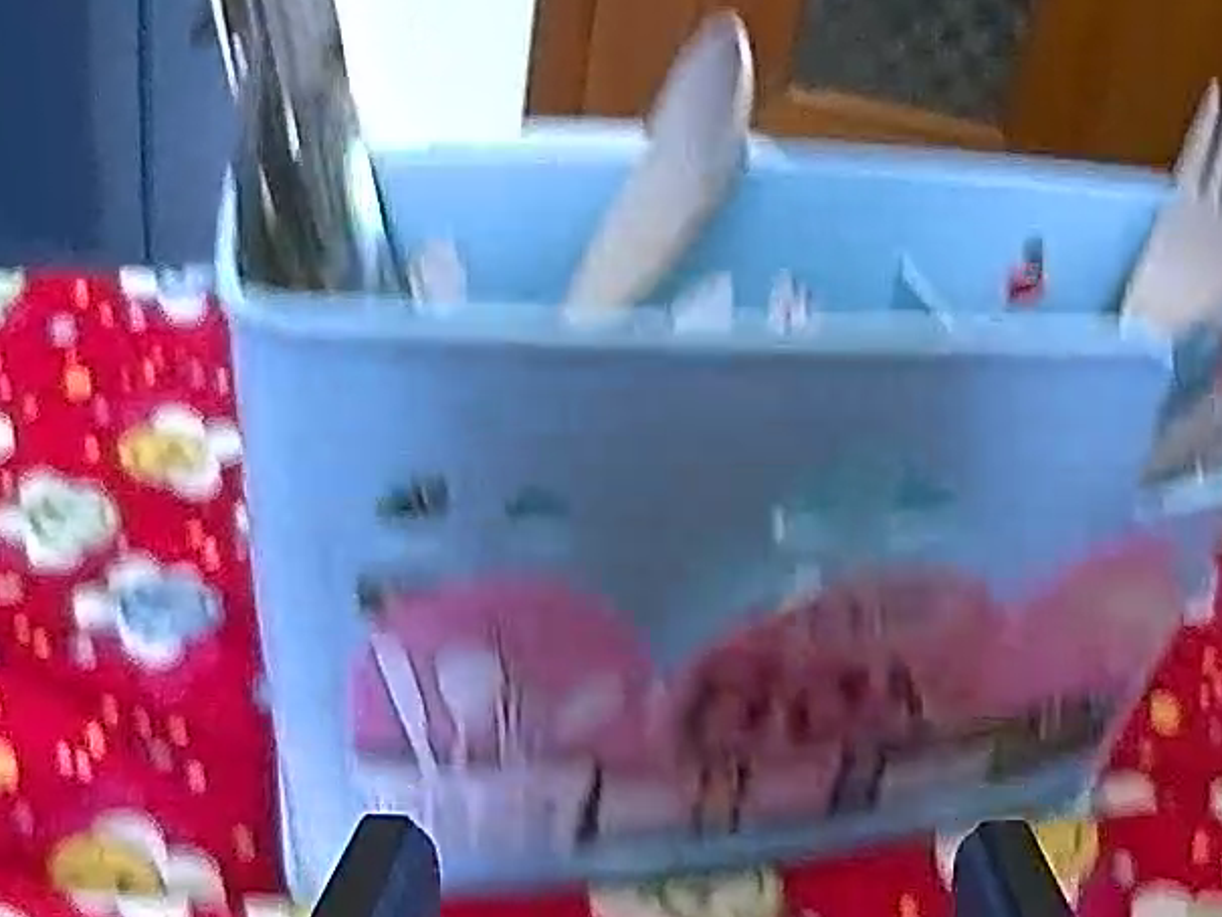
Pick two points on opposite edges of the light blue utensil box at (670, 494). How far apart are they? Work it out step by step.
Actual size ≈ 14.8 cm
Endpoints: (251, 544), (1150, 437)
Size in the image = √((1150 - 251)² + (544 - 437)²) = 905 px
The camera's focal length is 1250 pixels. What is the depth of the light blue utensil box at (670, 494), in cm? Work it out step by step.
Depth = focal length · actual size / size in the image = 1250 · 14.8 / 905 = 20.4 cm
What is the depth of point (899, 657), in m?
0.221
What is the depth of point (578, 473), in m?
0.179
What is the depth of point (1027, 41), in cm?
133.5
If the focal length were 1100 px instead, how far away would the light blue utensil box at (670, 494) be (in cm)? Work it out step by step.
Depth = focal length · actual size / size in the image = 1100 · 14.8 / 905 = 18.0 cm
